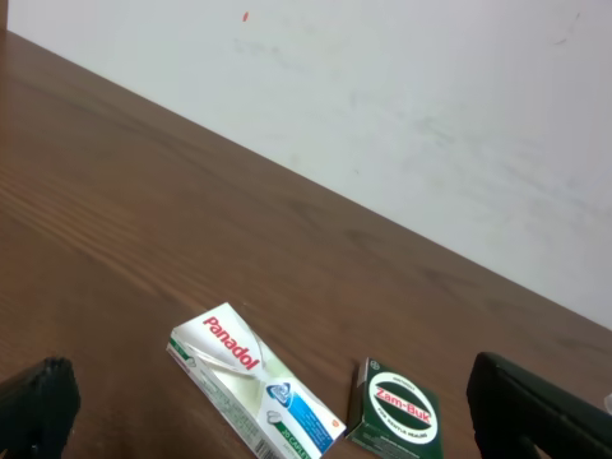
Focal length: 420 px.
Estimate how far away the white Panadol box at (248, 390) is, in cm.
26.4
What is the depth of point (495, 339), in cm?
46.9
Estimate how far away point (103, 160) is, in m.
0.455
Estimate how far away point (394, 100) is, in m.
0.547
